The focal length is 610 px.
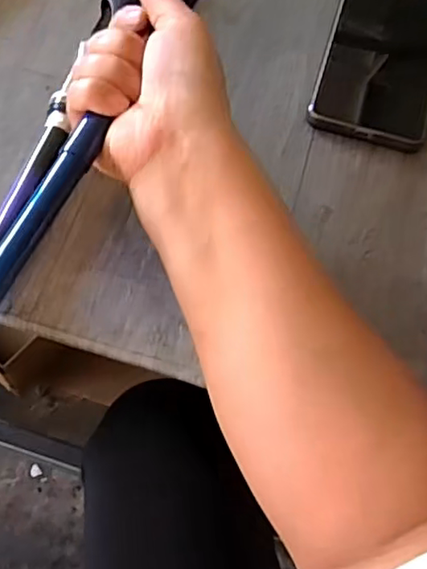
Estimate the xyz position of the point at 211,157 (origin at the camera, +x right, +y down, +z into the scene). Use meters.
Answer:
(-0.001, -0.058, 0.283)

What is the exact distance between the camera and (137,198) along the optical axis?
0.30 metres

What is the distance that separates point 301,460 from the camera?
260 mm

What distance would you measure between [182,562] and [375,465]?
241mm

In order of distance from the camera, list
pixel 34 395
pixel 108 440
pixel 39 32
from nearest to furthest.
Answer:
pixel 39 32
pixel 108 440
pixel 34 395

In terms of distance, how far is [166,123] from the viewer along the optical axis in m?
0.29

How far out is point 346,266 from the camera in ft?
1.22

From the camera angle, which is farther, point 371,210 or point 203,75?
point 371,210

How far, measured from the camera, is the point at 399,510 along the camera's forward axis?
0.25m

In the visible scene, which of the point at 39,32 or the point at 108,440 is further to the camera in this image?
the point at 108,440

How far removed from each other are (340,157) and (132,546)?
0.32 meters

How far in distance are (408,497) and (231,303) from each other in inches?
4.15

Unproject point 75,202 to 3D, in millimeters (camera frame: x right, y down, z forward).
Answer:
(-84, -50, 366)

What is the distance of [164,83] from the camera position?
0.29 m

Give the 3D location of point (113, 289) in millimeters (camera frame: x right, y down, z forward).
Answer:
(-57, 3, 342)

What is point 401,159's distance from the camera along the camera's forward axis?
411 mm

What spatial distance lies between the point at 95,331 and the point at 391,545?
0.574ft

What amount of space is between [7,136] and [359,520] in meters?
0.30

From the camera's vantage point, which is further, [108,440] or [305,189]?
[108,440]

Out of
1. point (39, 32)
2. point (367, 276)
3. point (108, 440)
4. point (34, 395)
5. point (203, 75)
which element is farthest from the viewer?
point (34, 395)

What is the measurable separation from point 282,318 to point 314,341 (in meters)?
0.02

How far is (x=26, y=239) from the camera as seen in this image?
0.28 meters

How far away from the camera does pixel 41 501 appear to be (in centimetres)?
100.9
